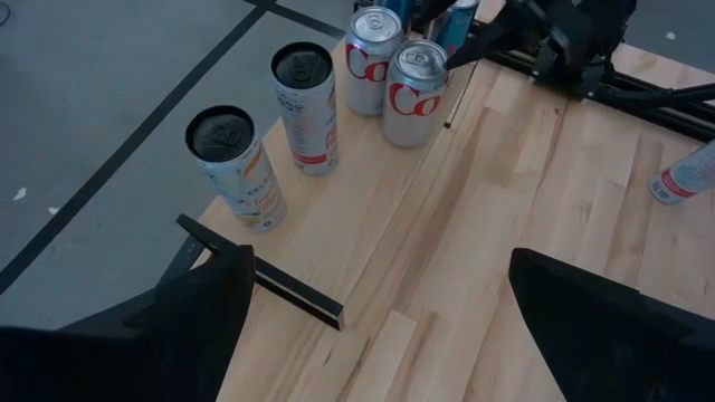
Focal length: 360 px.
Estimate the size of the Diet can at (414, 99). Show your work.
Real size ~ 12.6 cm
Edges: (409, 146), (421, 39)
Size in pixels = sqrt((421 - 409)**2 + (146 - 39)**2) = 108 px
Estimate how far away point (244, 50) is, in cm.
185.2
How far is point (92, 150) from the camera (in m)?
1.589
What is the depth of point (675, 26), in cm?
192.2
